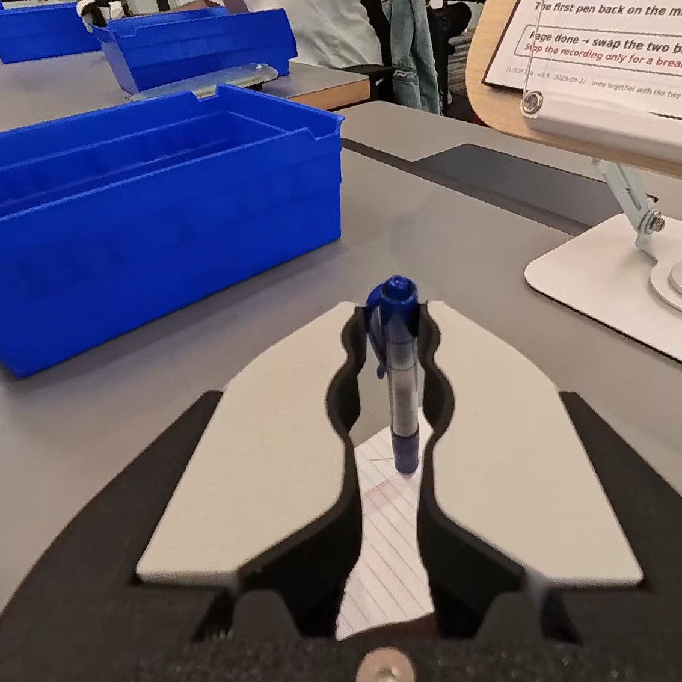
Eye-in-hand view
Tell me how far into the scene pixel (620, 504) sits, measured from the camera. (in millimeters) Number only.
68
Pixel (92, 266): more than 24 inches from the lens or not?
no
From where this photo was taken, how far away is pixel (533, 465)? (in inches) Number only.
3.0
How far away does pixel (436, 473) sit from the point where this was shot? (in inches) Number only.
3.0
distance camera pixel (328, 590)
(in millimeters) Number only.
76
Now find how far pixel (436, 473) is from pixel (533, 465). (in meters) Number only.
0.016
